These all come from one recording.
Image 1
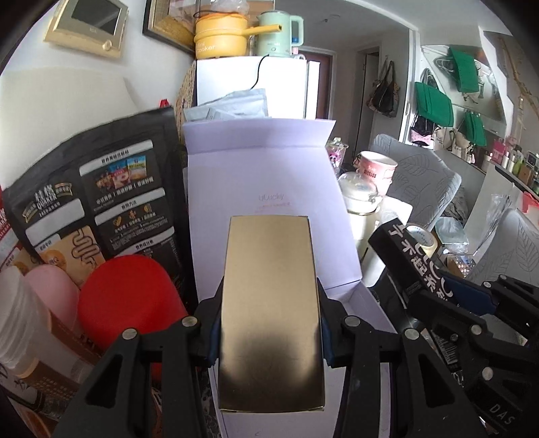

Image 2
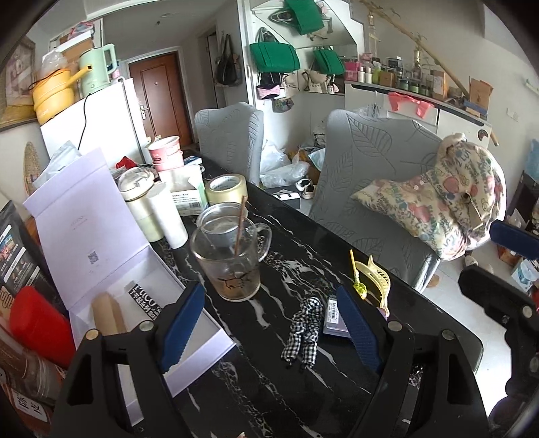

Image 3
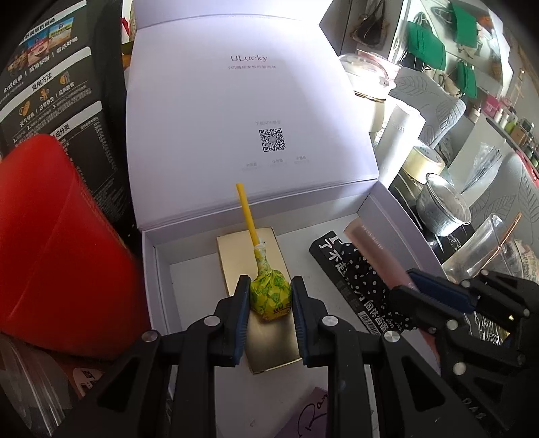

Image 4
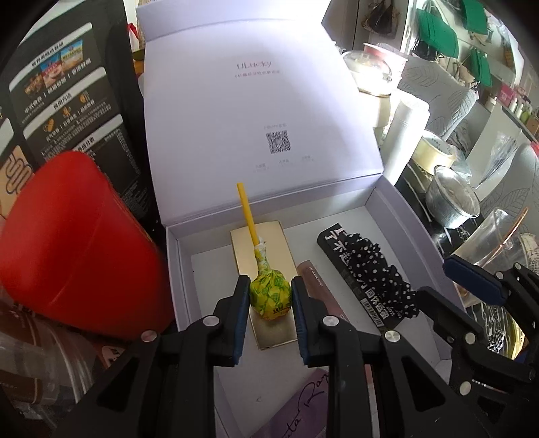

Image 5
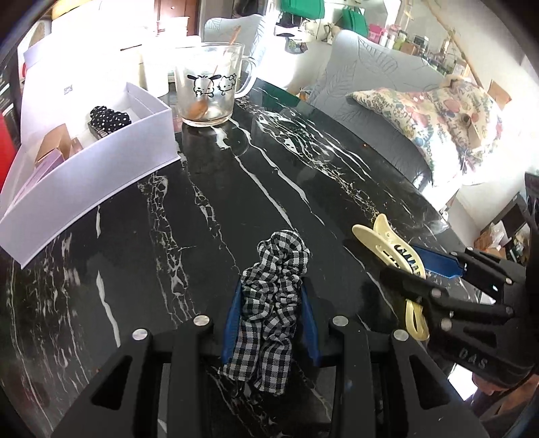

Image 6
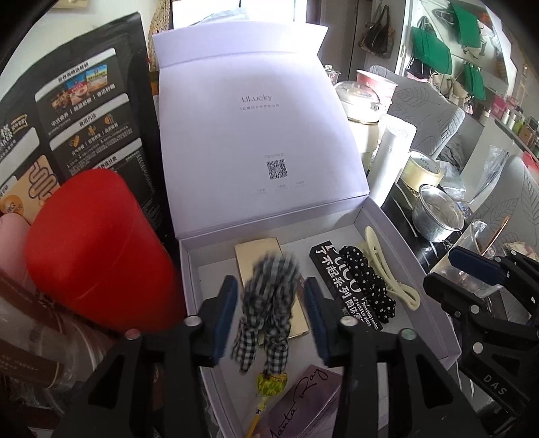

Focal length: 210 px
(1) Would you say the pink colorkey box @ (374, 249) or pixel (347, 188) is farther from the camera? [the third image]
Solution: That's pixel (347, 188).
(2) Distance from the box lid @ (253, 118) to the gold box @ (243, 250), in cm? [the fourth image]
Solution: They're about 11.2 centimetres apart.
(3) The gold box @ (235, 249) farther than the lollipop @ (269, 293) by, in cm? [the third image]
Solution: Depth difference is 4.0 centimetres.
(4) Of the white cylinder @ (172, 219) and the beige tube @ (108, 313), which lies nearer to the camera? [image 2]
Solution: The beige tube, it seems.
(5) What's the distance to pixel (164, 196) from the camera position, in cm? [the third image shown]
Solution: Depth: 12.9 centimetres.
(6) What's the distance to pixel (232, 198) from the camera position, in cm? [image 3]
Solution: Pixel (232, 198) sits about 14.3 centimetres away.
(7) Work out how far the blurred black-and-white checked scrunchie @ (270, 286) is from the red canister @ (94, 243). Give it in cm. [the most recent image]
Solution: Approximately 10.2 centimetres.
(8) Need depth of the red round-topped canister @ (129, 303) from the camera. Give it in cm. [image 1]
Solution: Estimated at 12.5 centimetres.
